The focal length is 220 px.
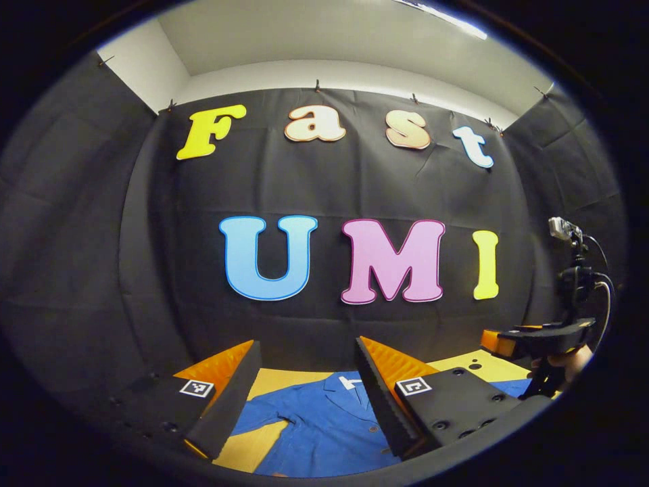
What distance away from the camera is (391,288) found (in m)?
0.704

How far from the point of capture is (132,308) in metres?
0.525

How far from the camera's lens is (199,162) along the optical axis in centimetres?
72.2

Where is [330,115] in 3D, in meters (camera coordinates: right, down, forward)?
(0.042, -0.586, 0.731)

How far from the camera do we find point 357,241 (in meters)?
0.708

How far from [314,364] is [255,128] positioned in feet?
3.546

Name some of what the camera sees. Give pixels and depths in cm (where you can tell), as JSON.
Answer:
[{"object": "blue buttoned garment", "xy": [318, 426]}, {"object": "yellow table", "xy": [268, 380], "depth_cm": 57.9}]

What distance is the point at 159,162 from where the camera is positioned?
711mm

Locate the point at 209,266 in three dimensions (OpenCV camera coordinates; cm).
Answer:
(-41.7, 9.3, 70.5)

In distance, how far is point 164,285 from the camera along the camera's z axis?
2.236 feet

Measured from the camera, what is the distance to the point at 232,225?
704 mm

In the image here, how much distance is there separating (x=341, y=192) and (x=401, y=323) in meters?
0.572

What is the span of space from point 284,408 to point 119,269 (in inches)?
29.87

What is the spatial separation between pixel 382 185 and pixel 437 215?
9.48 inches

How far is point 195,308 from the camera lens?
69.9cm
